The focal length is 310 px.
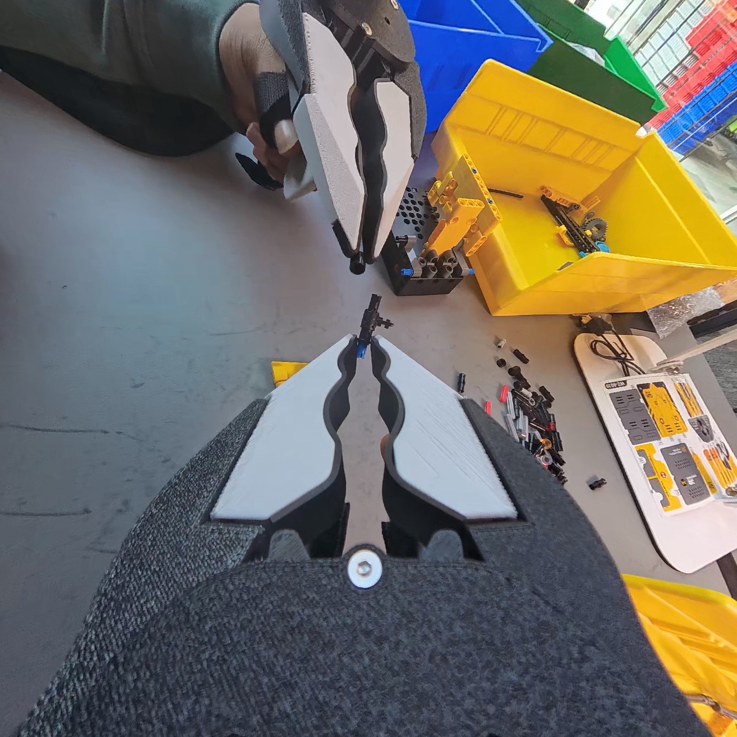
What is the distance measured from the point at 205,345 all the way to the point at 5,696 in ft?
0.53

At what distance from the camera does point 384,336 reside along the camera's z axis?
0.25 metres

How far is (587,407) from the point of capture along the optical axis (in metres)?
0.30

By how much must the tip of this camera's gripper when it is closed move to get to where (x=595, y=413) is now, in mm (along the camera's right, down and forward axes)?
(221, 59, 148)

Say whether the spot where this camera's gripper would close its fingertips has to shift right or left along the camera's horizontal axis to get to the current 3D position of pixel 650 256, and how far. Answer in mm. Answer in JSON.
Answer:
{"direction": "right", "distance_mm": 355}

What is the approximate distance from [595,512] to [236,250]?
350mm

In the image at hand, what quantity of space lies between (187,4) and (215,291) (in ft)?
0.53

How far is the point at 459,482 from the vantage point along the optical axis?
0.07 meters

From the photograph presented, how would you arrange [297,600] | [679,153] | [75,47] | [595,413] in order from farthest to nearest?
[679,153] > [595,413] > [75,47] > [297,600]

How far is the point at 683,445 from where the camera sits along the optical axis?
0.31 metres

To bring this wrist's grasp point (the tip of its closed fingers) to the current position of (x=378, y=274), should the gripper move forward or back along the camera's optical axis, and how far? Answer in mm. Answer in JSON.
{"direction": "forward", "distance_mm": 115}

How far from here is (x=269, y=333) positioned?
21.1cm

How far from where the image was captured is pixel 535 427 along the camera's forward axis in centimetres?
26.0

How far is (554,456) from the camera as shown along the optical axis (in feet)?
0.82

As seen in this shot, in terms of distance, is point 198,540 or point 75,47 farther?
point 75,47

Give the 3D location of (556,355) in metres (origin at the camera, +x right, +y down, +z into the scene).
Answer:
(0.191, -0.013, 0.314)

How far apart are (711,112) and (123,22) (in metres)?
5.20

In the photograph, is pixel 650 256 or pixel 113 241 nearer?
pixel 113 241

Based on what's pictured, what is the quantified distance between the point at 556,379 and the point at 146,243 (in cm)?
35.5

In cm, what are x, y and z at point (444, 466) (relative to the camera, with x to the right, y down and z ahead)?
(1.8, 2.3, 7.4)

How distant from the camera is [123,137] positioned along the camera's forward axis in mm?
220

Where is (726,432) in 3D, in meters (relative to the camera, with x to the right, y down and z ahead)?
(0.434, 0.078, 0.375)

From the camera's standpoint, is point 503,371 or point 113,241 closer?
point 113,241

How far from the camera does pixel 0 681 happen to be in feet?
0.39

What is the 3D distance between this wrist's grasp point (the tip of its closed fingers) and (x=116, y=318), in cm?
15.0

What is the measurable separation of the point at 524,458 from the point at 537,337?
0.907 ft

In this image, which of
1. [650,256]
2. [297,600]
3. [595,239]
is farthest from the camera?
[595,239]
